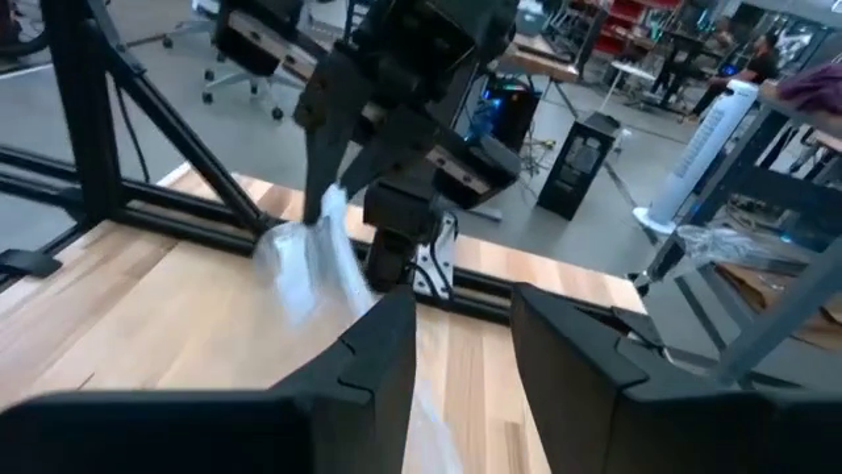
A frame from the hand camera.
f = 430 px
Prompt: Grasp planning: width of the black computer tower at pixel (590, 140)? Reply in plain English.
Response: Close to 22.8 cm.

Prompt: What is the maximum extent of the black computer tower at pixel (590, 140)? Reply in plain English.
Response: 61.7 cm, roughly.

